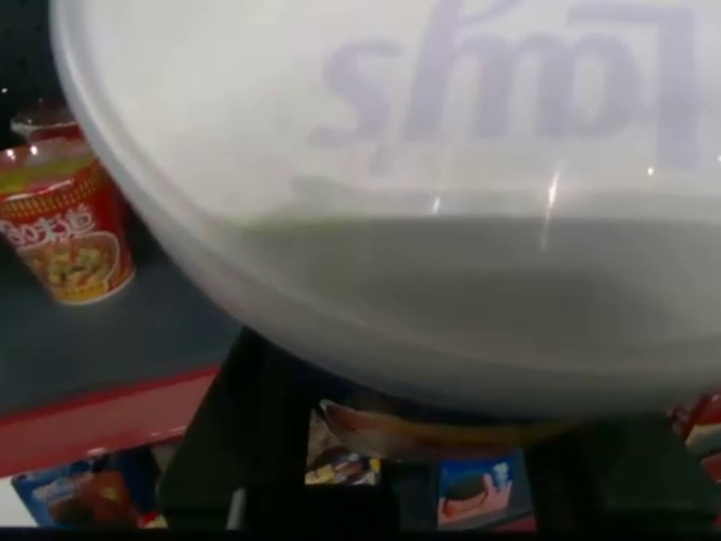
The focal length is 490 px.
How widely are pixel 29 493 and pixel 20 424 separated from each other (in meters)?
0.383

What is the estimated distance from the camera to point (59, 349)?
1.115 ft

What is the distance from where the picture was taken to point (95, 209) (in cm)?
34.2

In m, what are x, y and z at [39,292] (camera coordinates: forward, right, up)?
(0.389, -0.254, -0.017)

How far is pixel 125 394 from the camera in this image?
12.24 inches

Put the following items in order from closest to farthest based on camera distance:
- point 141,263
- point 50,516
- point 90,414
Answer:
point 90,414 → point 141,263 → point 50,516

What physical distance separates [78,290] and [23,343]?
1.97 inches

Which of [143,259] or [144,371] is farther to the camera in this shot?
[143,259]

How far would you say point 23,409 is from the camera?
30.5cm

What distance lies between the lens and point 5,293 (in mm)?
391

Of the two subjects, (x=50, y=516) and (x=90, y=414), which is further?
(x=50, y=516)

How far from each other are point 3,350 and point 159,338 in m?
0.110

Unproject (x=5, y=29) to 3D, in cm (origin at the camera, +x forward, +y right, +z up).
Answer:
(42.3, -30.4, 20.6)

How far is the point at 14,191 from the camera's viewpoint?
12.20 inches

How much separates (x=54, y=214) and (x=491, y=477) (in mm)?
532

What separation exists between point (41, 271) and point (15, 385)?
81 millimetres

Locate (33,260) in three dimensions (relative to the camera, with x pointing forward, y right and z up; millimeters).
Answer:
(341, -227, 7)

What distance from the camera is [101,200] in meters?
0.346

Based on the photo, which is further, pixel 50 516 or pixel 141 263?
pixel 50 516

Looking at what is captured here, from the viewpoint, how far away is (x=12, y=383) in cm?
31.8

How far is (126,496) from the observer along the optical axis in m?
0.598

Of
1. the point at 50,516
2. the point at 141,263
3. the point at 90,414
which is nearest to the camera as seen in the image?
the point at 90,414

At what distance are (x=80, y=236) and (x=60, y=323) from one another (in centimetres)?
7.0
